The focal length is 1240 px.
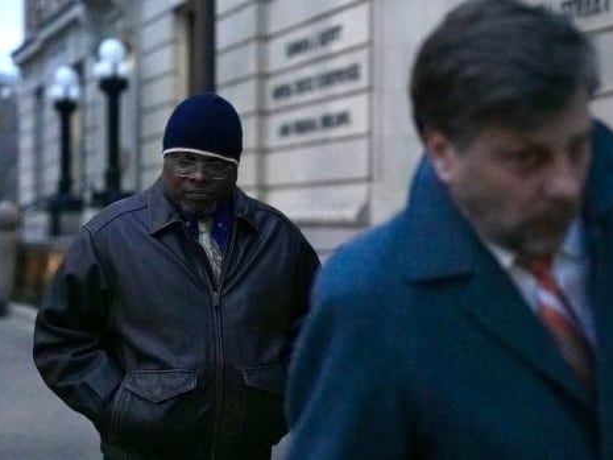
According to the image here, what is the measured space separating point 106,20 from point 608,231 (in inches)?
951

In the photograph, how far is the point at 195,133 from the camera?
3.85 metres

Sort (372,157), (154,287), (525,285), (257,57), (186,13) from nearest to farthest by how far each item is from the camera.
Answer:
(525,285)
(154,287)
(372,157)
(257,57)
(186,13)

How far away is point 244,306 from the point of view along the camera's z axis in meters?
3.64

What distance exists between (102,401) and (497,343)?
2170mm

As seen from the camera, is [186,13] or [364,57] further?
[186,13]

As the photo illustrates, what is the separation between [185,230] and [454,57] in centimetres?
217

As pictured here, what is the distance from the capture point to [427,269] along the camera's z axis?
168cm

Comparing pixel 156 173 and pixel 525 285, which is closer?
pixel 525 285

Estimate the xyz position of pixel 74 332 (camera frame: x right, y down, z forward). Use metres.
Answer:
(-0.69, 0.30, 3.68)

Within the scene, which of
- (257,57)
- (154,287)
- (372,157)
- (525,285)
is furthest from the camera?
(257,57)

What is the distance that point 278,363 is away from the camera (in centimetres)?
369

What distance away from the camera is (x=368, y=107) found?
14283 millimetres

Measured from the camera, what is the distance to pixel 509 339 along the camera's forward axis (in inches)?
65.4

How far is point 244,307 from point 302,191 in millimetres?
12669

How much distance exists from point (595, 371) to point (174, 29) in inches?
774

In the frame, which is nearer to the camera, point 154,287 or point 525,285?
point 525,285

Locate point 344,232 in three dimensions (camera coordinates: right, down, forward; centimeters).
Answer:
(45, 3, 1454)

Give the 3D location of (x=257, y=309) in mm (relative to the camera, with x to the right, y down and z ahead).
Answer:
(-144, 234, 3675)

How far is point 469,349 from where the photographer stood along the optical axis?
1.67 metres

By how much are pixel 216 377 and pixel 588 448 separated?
197 cm

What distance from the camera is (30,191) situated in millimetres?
33952

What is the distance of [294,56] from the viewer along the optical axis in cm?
1638
